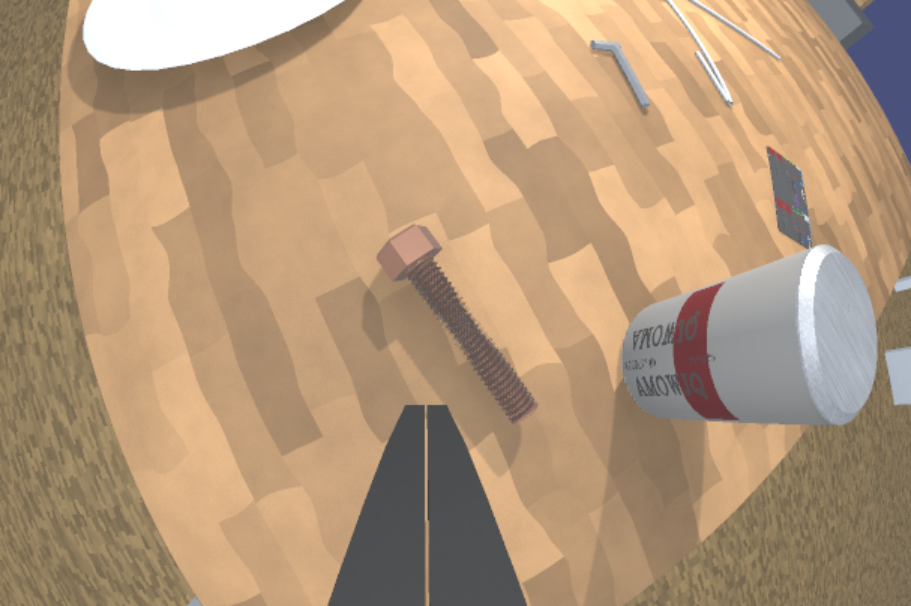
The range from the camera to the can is 4.5 inches.
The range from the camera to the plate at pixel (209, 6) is 8.5 inches.
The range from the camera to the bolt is 7.4 inches.
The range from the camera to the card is 10.1 inches.
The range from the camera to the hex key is 9.6 inches.
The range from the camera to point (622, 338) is 8.4 inches.
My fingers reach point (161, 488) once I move 5.4 inches to the left, 3.2 inches down and 1.5 inches forward.
